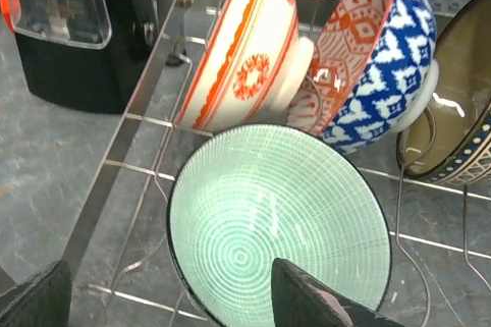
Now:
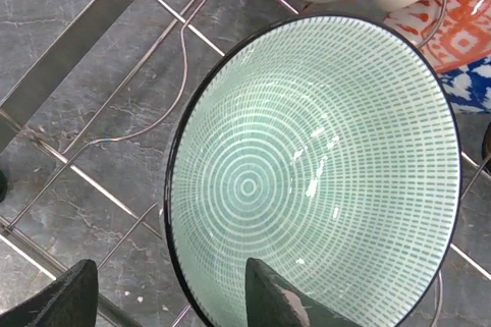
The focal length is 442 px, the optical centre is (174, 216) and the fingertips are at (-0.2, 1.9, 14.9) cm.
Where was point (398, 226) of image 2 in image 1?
[352, 233]
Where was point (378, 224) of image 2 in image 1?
[340, 239]
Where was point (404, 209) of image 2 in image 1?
[349, 221]
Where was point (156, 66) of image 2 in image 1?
[149, 211]
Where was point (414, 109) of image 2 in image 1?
[312, 159]
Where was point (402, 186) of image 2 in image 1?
[339, 207]
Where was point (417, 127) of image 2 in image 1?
[323, 168]
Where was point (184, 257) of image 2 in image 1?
[218, 313]
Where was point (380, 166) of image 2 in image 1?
[319, 202]
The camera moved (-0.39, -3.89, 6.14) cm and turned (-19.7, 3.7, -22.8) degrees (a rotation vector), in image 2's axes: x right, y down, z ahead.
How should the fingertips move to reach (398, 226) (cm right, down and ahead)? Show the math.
Same point in image 1: (352, 233)
Lens distortion: small
Without the rotation = (352, 233) rotated by (19.7, -3.7, 22.8) degrees = (333, 146)
Shift in y = 146 - 226 = -80 px
Pixels from centre = 146 - 216 = -70 px
Depth = (focal length × move down - pixels from centre × move ahead) / shift = (442 × (-3.89) - (-70) × 6.14) / (-80) = (-1719.38 - (-429.8)) / (-80) = -1289.58 / (-80) = 16.1 cm
Right of the camera = (x - centre x) × depth / focal length = (398 - 174) × 16.1 / 442 = 8.2 cm
Down from the camera = (y - centre y) × depth / focal length = (226 - 216) × 16.1 / 442 = 0.4 cm
From the fingertips = (right, down, depth) - fingertips = (8.2, 0.4, 16.1) - (-0.2, 1.9, 14.9) = (8.4, -1.5, 1.2) cm
If I closed now, would that point be between the fingertips? no
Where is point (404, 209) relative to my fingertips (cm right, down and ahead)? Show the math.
Same point in image 1: (349, 221)
Lens distortion: small
Without the rotation = (349, 221) rotated by (19.7, -3.7, 22.8) degrees = (336, 134)
Shift in y = 134 - 209 = -75 px
Pixels from centre = 134 - 216 = -82 px
Depth = (focal length × move down - pixels from centre × move ahead) / shift = (442 × (-3.89) - (-82) × 6.14) / (-75) = (-1719.38 - (-503.48)) / (-75) = -1215.9 / (-75) = 16.2 cm
Right of the camera = (x - centre x) × depth / focal length = (404 - 174) × 16.2 / 442 = 8.4 cm
Down from the camera = (y - centre y) × depth / focal length = (209 - 216) × 16.2 / 442 = -0.3 cm
From the fingertips = (right, down, depth) - fingertips = (8.4, -0.3, 16.2) - (-0.2, 1.9, 14.9) = (8.6, -2.2, 1.3) cm
If I closed now, would that point be between the fingertips? no
